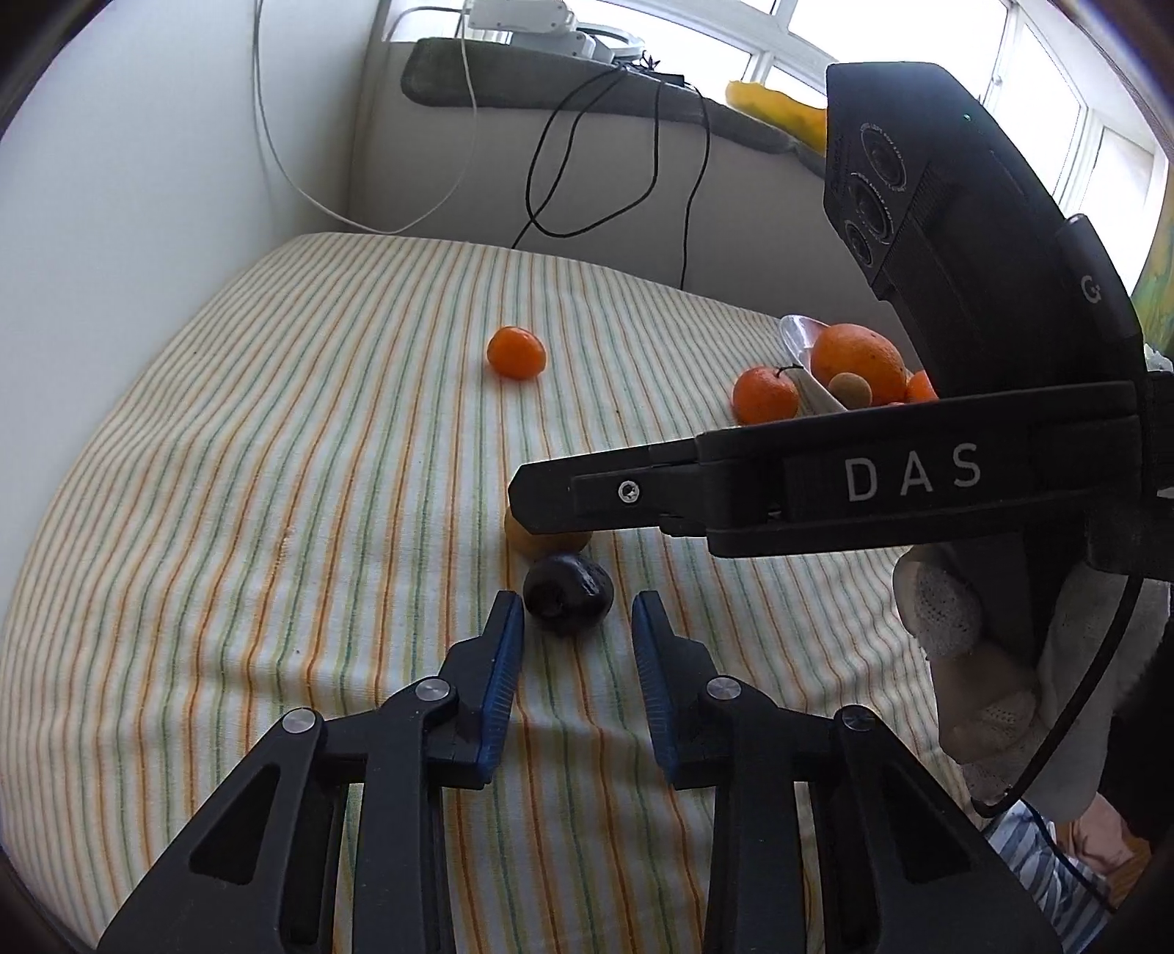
### which is deeper the dark plum or the bowl
Tell me briefly.
The bowl, by depth.

### Looking at the dark plum, how wide is it? Tell me briefly.
The dark plum: about 2.3 centimeters.

### How far does the bowl near (801, 335) sit from the dark plum near (566, 591)? Tell me briefly.
That's roughly 28.9 centimeters.

